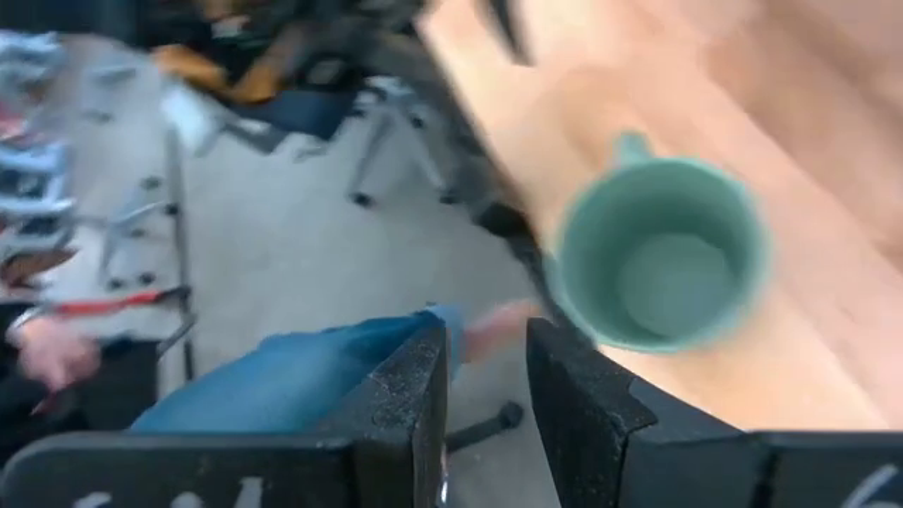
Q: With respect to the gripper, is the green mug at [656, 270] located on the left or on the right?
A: Right
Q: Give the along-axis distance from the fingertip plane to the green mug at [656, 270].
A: 0.159 m
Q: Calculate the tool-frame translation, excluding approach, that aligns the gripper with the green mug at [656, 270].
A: Right by 0.116 m and down by 0.047 m
